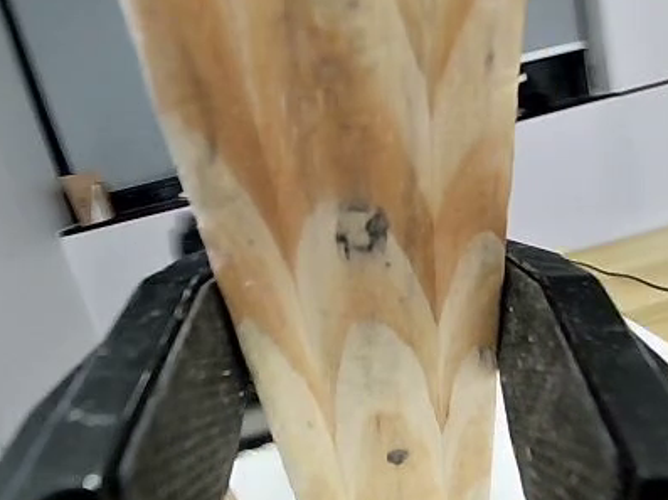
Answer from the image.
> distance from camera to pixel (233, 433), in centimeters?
About 7.8 centimeters.
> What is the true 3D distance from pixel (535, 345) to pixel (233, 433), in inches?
About 1.8 inches.
